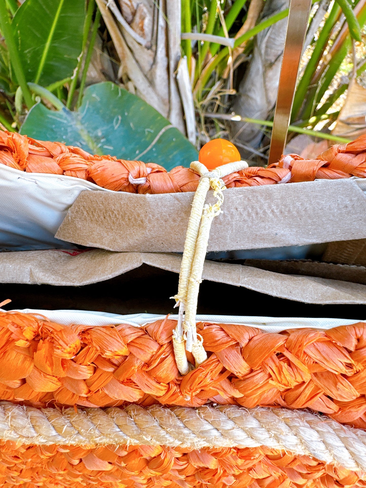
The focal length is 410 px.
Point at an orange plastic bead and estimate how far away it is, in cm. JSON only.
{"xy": [218, 153], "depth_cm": 25.8}
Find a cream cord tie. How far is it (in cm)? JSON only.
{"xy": [197, 260], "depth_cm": 17.8}
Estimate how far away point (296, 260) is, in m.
0.24
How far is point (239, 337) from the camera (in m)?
0.18
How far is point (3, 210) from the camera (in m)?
0.23
